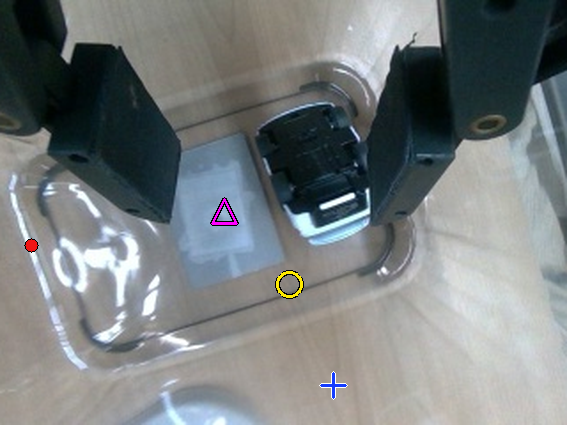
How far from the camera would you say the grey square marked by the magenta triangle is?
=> 203 mm
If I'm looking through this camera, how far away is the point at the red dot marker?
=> 211 mm
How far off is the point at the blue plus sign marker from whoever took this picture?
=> 207 mm
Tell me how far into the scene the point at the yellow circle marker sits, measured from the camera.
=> 204 mm
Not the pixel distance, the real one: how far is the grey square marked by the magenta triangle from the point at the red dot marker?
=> 104 mm
